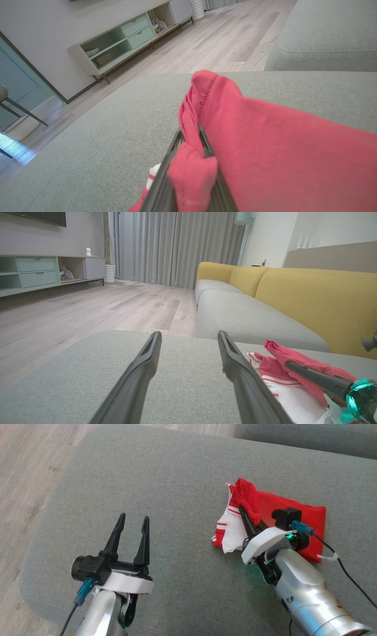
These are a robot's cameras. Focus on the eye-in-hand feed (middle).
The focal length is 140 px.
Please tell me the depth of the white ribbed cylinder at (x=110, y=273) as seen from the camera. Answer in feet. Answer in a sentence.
The white ribbed cylinder at (x=110, y=273) appears at a camera distance of 9.3 ft.
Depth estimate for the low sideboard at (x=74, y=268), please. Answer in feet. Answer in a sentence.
In this image, the depth of the low sideboard at (x=74, y=268) is roughly 6.8 ft.
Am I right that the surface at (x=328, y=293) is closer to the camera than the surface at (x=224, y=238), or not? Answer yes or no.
Yes.
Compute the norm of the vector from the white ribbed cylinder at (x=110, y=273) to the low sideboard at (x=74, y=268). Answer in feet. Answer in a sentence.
A string stretched from the white ribbed cylinder at (x=110, y=273) to the low sideboard at (x=74, y=268) would measure 2.6 ft.
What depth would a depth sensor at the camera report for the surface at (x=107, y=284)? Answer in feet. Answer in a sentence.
The picture puts the surface at (x=107, y=284) at a depth of 9.3 ft.
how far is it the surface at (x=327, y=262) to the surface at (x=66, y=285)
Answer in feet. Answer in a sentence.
The segment joining the surface at (x=327, y=262) and the surface at (x=66, y=285) has a length of 11.0 ft.
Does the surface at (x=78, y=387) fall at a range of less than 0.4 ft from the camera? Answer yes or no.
No.
